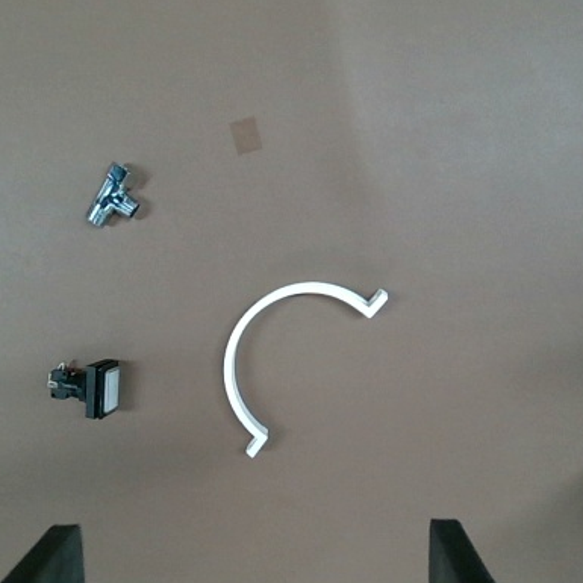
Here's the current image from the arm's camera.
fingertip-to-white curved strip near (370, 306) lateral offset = 7.8 centimetres to the right.
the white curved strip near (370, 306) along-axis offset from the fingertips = 37.7 centimetres.
